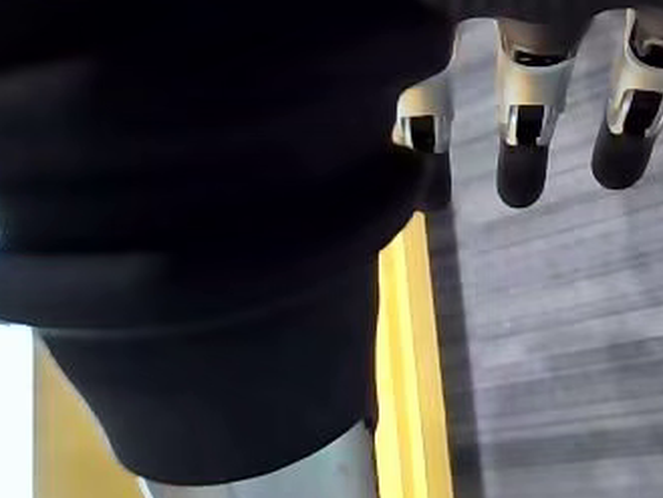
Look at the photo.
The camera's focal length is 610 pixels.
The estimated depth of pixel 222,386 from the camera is 54 mm.
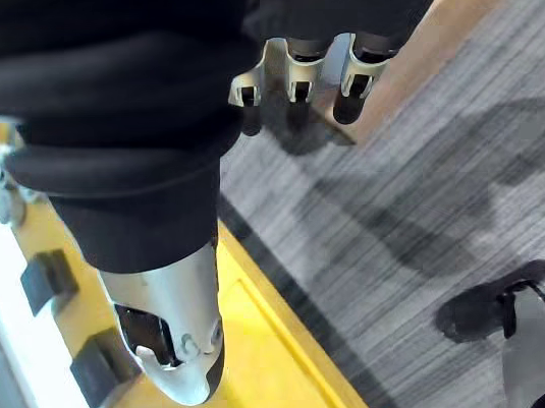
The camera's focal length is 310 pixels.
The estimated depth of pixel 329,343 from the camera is 618 mm.
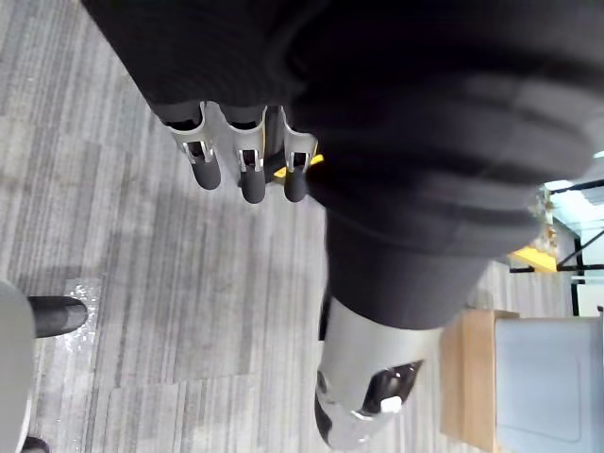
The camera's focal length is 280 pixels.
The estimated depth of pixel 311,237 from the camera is 839 mm.
